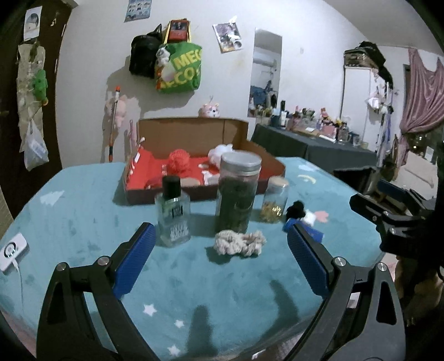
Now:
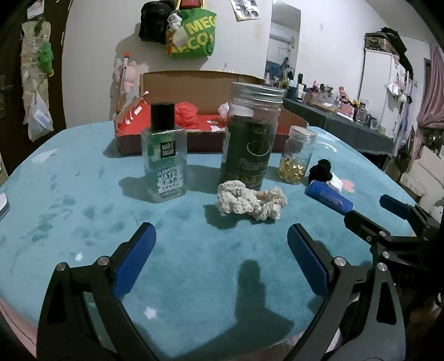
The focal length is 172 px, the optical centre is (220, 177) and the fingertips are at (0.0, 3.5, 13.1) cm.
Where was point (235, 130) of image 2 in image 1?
[225, 193]
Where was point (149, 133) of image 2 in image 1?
[162, 201]
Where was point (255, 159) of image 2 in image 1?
[241, 213]
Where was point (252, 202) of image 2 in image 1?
[240, 245]
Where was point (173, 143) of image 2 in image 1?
[180, 207]
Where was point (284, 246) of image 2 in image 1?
[265, 272]
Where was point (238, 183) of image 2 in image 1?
[229, 232]
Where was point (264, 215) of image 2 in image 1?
[249, 252]
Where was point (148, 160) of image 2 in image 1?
[162, 218]
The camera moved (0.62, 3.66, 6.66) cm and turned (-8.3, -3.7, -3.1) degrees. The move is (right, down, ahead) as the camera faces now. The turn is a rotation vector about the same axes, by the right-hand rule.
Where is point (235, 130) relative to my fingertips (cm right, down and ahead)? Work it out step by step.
Match in image 1: (225, 193)
Lens distortion: small
With the camera's turn undone = (225, 193) rotated by (8.3, 3.7, 3.1) degrees = (236, 169)
Disparity in y = 169 − 130 = 39 px
Pixels from centre = 169 − 177 = -8 px
Depth = (focal length × move down − pixels from centre × move ahead) ÷ disparity = (172 × 3.66 − (-8) × 6.66) ÷ 39 = (629.52 − (-53.28)) ÷ 39 = 682.8 ÷ 39 = 17.5 cm
Right of the camera ≈ 1.6 cm
Down from the camera ≈ -5.0 cm
From the fingertips = (right, down, depth) − fingertips = (1.6, -5.0, 17.5) − (0.0, 3.5, 13.1) = (1.6, -8.5, 4.4) cm
Between the fingers? no
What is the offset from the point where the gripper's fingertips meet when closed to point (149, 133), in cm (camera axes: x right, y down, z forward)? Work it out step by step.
Match in image 1: (162, 201)
Lens distortion: too large to triangulate
Estimated depth ≈ 14.5 cm
Right of the camera ≈ -6.5 cm
Down from the camera ≈ -4.0 cm
From the fingertips = (right, down, depth) − fingertips = (-6.5, -4.0, 14.5) − (0.0, 3.5, 13.1) = (-6.5, -7.5, 1.4) cm
Between the fingers? no
